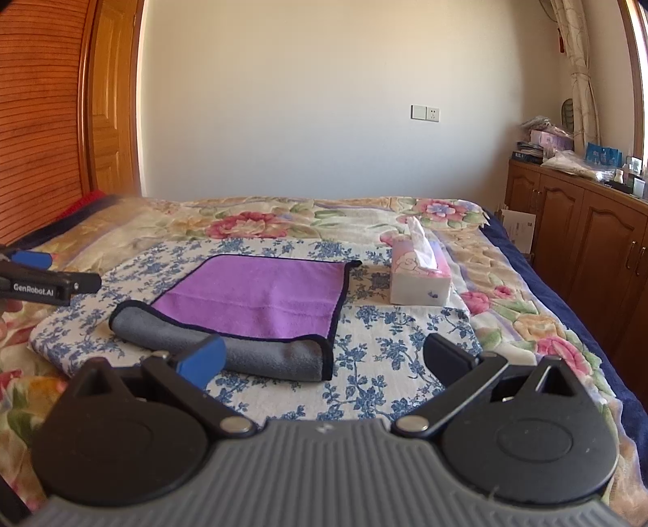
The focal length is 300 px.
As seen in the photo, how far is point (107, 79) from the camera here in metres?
1.255

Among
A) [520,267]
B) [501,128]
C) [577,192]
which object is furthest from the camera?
[501,128]

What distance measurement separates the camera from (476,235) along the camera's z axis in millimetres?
823

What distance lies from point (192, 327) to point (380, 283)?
31.2cm

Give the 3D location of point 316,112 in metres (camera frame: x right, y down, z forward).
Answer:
(-0.064, -0.915, 1.618)

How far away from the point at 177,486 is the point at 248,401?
0.836ft

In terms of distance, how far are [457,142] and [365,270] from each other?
57.54 inches

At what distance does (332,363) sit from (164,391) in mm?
232

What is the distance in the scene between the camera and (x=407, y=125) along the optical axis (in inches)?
62.65

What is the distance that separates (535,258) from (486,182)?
597mm

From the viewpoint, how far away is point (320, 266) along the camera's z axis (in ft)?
1.845

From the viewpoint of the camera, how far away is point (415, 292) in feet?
1.410

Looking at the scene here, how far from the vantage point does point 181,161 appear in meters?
1.808

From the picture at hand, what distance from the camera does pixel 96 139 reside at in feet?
4.332

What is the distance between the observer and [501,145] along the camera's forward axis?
154.2 cm

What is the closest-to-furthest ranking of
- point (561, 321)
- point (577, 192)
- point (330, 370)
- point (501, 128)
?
point (330, 370) < point (561, 321) < point (577, 192) < point (501, 128)

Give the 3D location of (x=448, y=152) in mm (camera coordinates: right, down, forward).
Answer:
(738, -690, 1619)

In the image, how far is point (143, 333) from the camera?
317 millimetres

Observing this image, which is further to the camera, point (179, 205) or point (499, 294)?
point (179, 205)

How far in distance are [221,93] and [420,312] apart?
6.062 feet

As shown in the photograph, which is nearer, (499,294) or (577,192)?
(499,294)

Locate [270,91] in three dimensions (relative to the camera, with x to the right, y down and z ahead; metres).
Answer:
(-0.341, -1.061, 1.581)

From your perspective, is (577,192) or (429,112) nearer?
(577,192)
